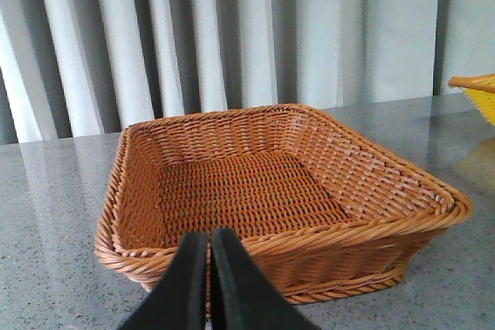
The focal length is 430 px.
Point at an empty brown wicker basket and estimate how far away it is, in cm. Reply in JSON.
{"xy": [373, 227], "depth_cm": 25.2}
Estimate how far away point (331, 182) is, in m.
0.43
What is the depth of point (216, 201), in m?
0.43
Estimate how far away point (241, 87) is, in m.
0.77
